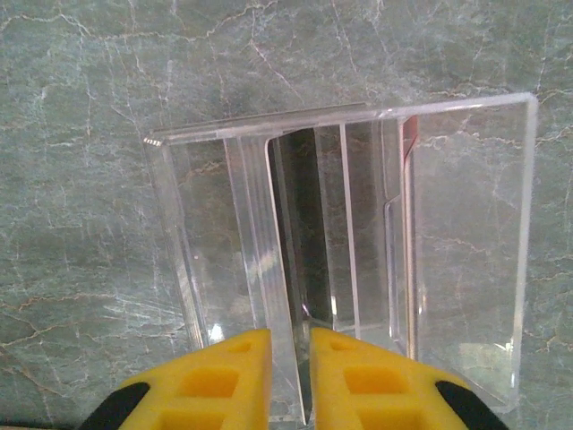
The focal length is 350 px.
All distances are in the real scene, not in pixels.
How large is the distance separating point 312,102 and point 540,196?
12.0 cm

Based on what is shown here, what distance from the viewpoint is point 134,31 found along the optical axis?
0.428 feet

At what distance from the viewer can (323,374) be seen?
6.7 centimetres

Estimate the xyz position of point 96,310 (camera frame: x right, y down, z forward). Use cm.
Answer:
(-8.8, 4.5, 15.8)

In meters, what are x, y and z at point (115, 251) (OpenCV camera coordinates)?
(-0.076, 0.017, 0.152)

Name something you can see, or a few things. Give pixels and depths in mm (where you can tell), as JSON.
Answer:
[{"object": "clear acrylic stand", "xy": [466, 225]}, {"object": "dark credit card", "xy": [303, 206], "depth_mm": 155}]

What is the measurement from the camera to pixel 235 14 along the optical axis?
0.133 m

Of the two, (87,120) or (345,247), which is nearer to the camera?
(87,120)

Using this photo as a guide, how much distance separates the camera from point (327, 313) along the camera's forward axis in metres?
0.170

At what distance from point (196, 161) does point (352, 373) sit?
0.106 metres

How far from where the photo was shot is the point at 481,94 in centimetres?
15.1

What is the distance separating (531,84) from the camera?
15.3cm

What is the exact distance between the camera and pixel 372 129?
149mm

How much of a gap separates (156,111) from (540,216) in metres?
0.184

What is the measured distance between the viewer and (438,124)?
0.501ft

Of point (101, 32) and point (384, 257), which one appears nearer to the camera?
point (101, 32)

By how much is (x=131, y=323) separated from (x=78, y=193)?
0.208 ft

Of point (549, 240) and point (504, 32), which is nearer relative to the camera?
point (504, 32)
